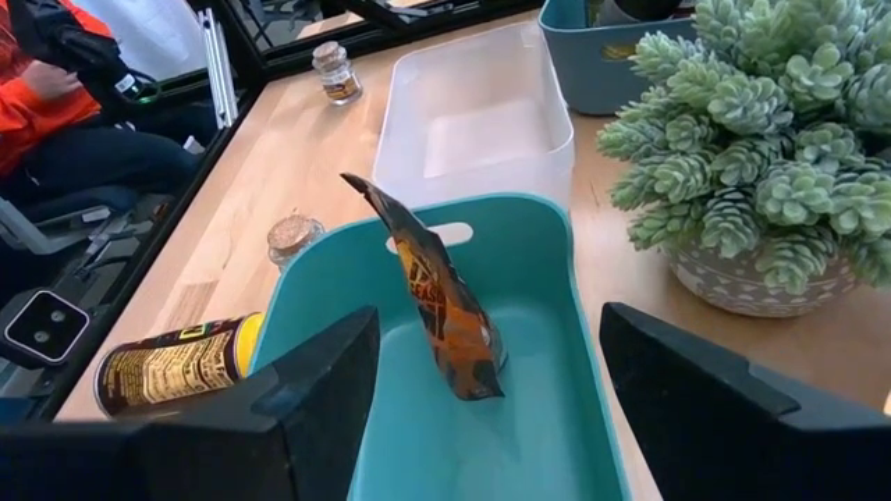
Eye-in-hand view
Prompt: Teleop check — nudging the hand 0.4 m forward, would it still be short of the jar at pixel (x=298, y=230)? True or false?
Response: False.

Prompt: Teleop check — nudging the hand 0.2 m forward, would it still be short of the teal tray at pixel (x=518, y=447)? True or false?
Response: False.

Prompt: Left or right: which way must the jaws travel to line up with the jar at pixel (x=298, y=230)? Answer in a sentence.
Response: Relative to my fingers, the jar at pixel (x=298, y=230) is on my left.

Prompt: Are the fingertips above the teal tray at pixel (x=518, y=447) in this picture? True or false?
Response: True.

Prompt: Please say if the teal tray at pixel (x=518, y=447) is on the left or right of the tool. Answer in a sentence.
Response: Relative to my fingers, the teal tray at pixel (x=518, y=447) is on my right.

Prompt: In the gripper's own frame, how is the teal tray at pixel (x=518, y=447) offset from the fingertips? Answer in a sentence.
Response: The fingertips will meet the teal tray at pixel (x=518, y=447) after a gripper-frame move of 0.026 m to the right, 0.109 m down and 0.074 m forward.

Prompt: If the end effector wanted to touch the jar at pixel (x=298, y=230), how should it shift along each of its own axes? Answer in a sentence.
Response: The hand-frame displacement from the fingertips to the jar at pixel (x=298, y=230) is 0.102 m to the left, 0.033 m down and 0.177 m forward.

